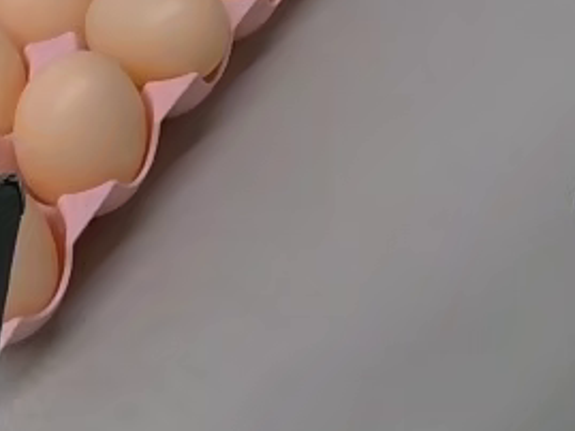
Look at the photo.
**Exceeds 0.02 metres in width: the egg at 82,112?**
Yes.

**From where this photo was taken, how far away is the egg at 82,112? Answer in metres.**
0.239 metres.

